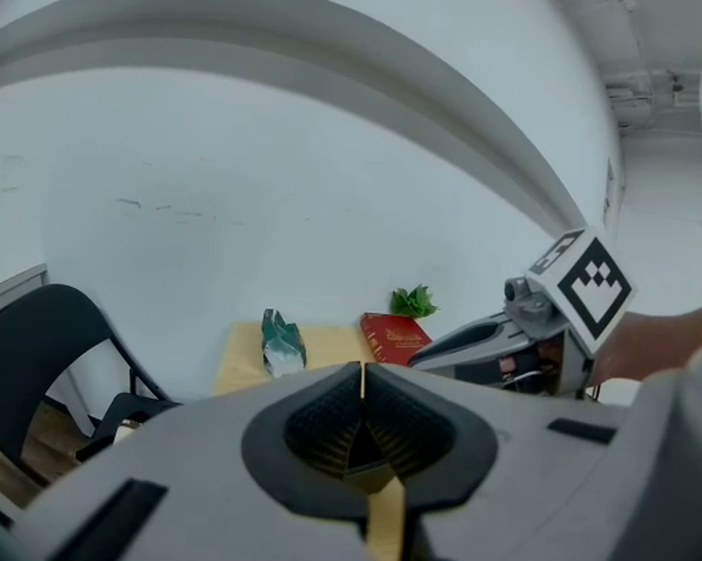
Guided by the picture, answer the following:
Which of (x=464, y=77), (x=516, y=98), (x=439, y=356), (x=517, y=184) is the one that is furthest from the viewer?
(x=517, y=184)

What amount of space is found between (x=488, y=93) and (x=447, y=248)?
511 millimetres

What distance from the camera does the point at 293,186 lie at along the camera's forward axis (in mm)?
475

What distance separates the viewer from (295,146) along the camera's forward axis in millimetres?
440

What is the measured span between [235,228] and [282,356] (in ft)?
1.059

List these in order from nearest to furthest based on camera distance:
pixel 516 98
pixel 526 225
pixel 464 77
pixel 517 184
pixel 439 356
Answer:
1. pixel 439 356
2. pixel 464 77
3. pixel 516 98
4. pixel 517 184
5. pixel 526 225

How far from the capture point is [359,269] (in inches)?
23.99

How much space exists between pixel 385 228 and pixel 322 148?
11.08 inches

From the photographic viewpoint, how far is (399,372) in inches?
3.78

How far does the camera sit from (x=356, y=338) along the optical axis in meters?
0.607

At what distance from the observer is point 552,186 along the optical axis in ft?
2.174

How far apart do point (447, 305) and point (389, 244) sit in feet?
1.265

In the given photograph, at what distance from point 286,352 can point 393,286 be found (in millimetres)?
407

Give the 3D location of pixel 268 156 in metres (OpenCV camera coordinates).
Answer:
(-0.203, -0.293, 0.430)

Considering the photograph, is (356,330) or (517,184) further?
(517,184)

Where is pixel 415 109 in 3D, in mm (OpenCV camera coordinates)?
(187, -503, 478)

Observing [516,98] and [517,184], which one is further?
[517,184]

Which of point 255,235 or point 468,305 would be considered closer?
point 255,235

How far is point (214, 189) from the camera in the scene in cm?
42.1

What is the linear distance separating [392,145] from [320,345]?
582mm

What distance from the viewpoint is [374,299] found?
2.178 ft

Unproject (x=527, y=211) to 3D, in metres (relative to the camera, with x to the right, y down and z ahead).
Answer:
(0.859, -0.321, 0.781)

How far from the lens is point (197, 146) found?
1.217 ft
